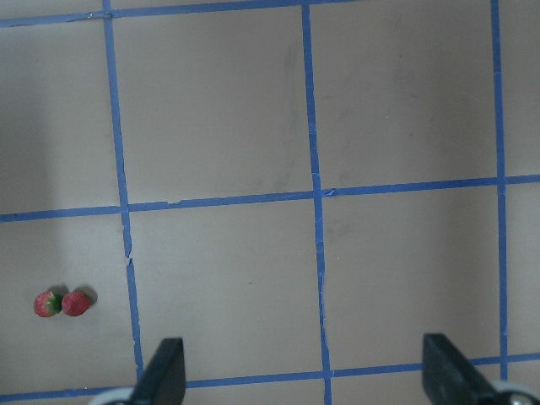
I want to know how far the spot at pixel (515, 21) is from the camera. Report lengths in cm. No need to be exact. Tell me briefly.
Answer:
About 48 centimetres.
Along the viewing direction, how far away is the spot at pixel (99, 227)? Report lengths in cm. No need to be exact. Tell me briefly.
Answer:
Around 49 centimetres.
Distance from the spot at pixel (311, 342) to the spot at pixel (99, 227)? Report lengths in cm. No need to be exact. Answer in a sentence.
Answer:
It's about 31 centimetres.
Between the spot at pixel (296, 229) and the spot at pixel (210, 60), what's the distance? Report lengths in cm. No need to be exact. Tell me briefly.
Answer:
Approximately 24 centimetres.
Quick one: depth of the spot at pixel (370, 170)? Report lengths in cm. No need to be exact. Tell me briefly.
Answer:
About 50 centimetres from the camera.
